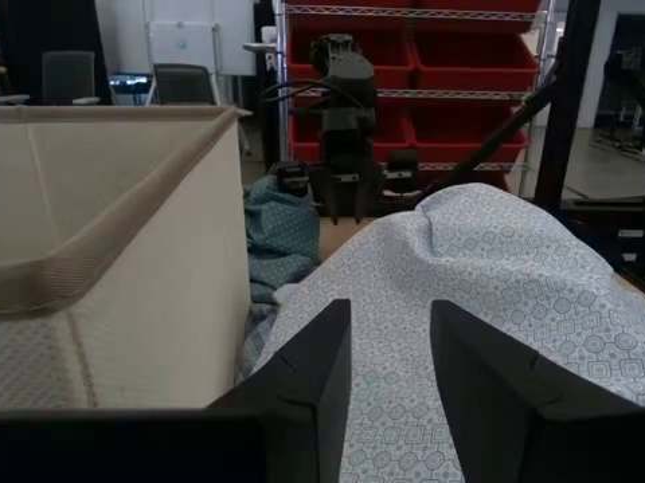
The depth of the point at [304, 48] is two hundred fourteen centimetres.
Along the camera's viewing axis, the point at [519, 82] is one hundred ninety-eight centimetres out.
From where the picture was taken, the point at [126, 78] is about three hundred seventy-six centimetres away.
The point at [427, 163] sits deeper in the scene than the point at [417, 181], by one hundred forty-eight centimetres.
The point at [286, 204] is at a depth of fifty-six centimetres.
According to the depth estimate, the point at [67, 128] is thirty-two centimetres from the camera.
